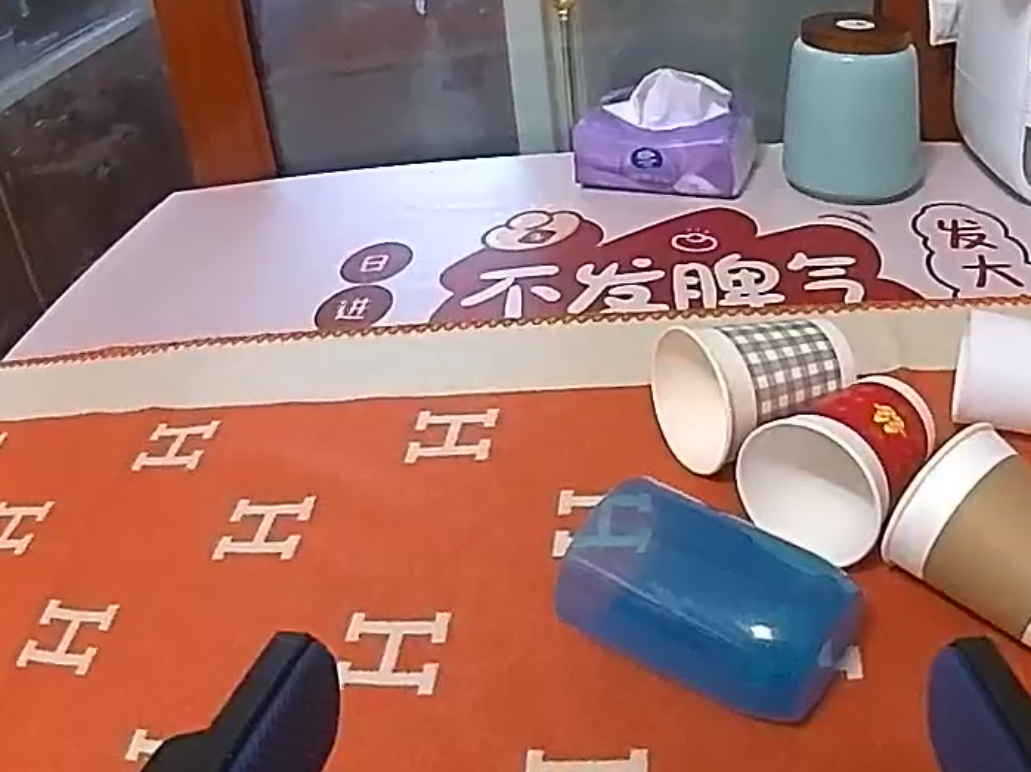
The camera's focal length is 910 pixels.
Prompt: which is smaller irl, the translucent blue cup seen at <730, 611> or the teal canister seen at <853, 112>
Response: the translucent blue cup

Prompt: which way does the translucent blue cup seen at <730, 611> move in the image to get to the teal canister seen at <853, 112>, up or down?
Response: up

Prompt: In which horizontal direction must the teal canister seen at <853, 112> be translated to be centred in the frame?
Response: left

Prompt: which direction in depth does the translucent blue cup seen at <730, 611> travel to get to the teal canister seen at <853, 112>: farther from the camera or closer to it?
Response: farther

